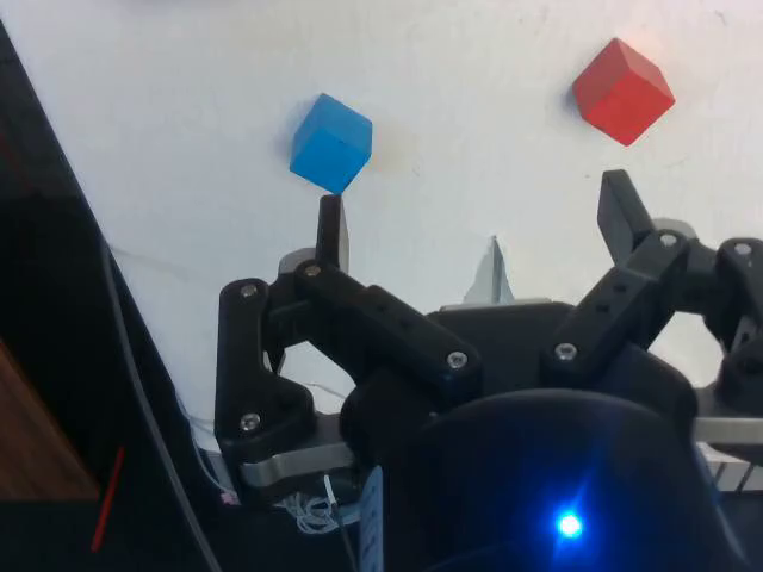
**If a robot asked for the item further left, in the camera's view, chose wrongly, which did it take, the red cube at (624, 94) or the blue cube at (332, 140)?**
The red cube

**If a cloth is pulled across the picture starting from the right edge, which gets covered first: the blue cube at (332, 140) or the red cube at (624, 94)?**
The red cube

